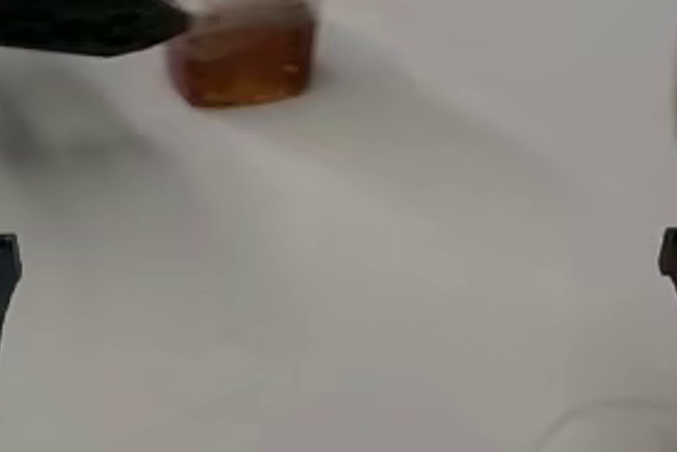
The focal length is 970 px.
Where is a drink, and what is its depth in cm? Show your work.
Position in the image: (245, 52)
Endpoints: (172, 67), (314, 39)
Size in the image = √((314 − 172)² + (67 − 39)²) = 145 px
Actual size ≈ 5.6 cm
Distance = focal length × actual size / size in the image = 970 × 5.6 / 145 = 37.5 cm
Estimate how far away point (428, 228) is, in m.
0.33
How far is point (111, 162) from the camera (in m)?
0.35
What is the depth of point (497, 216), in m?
0.34
